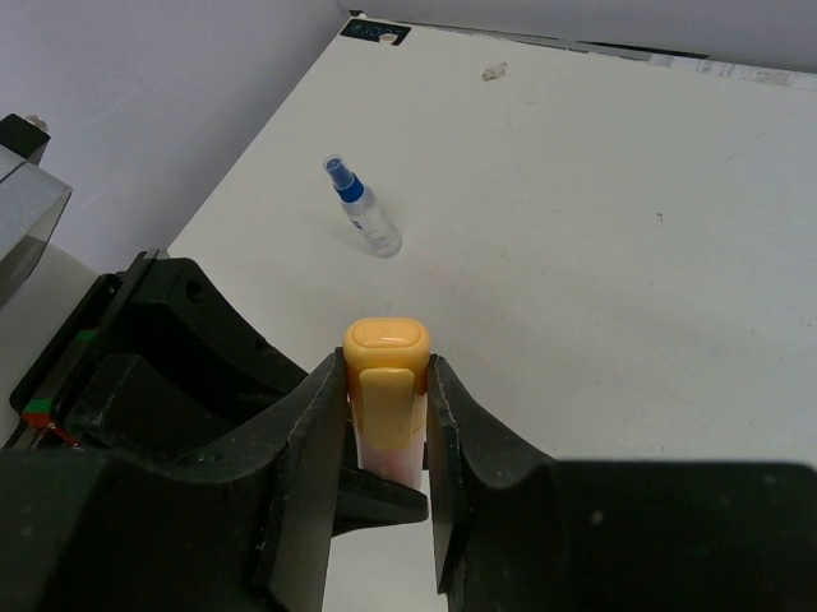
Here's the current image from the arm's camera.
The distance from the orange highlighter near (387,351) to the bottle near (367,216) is 13.8 in.
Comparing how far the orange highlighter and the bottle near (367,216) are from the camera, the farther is the bottle.
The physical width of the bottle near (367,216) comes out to 1.2 in.
